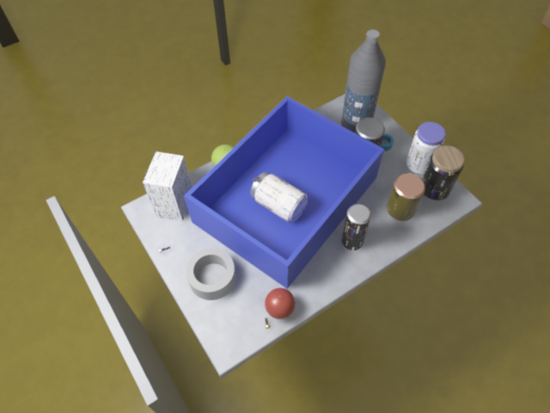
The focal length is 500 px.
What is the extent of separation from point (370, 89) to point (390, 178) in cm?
24.1

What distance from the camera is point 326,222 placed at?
1131 mm

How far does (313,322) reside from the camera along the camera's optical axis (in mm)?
1881

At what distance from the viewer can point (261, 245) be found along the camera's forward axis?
1.086m

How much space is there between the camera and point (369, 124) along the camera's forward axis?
1.286 metres

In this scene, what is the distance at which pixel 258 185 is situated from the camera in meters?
1.229

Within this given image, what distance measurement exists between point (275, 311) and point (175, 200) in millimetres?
352

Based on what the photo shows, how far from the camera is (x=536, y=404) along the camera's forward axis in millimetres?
1712

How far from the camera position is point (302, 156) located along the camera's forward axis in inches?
53.82

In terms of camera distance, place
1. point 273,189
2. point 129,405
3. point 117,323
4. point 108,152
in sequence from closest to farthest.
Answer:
point 117,323
point 273,189
point 129,405
point 108,152

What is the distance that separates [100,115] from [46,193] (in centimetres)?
48.4

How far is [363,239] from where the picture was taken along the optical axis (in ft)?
3.892

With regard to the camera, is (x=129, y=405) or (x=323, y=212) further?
(x=129, y=405)

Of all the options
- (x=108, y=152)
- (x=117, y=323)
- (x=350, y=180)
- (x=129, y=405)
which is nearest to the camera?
(x=117, y=323)

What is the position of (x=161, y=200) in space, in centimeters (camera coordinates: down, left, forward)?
(-1.3, 27.2, 119.3)

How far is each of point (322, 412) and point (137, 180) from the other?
1258mm

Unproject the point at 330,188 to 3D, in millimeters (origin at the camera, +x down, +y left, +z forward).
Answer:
(-46, -146, 1307)

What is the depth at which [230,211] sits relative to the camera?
1273 mm

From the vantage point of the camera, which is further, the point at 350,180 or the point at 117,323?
the point at 350,180

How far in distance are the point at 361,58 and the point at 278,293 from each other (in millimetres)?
595

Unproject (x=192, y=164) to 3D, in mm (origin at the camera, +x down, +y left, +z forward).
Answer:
(-191, 376, 2291)

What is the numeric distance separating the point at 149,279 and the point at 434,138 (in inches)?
49.36
